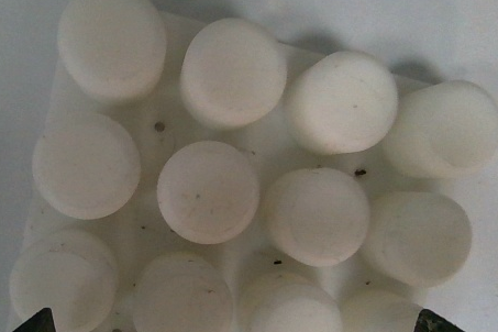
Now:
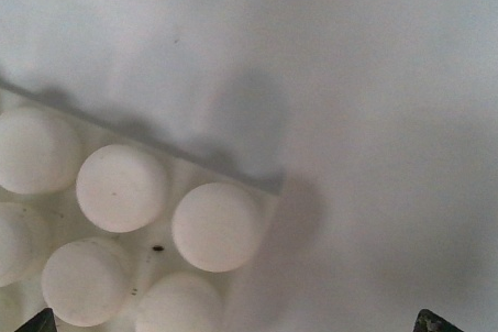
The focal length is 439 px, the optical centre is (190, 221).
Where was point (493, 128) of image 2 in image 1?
out of view
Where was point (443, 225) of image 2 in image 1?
out of view
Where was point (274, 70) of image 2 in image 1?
out of view
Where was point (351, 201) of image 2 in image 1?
out of view
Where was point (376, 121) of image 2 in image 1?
out of view
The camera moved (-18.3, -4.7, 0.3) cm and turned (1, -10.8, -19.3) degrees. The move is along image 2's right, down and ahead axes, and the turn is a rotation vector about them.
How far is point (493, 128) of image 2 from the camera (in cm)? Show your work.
In image 1: out of view, so can't triangulate
Estimated depth ≈ 14.5 cm
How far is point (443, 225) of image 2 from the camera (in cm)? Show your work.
In image 1: out of view, so can't triangulate
Estimated depth ≈ 14.9 cm
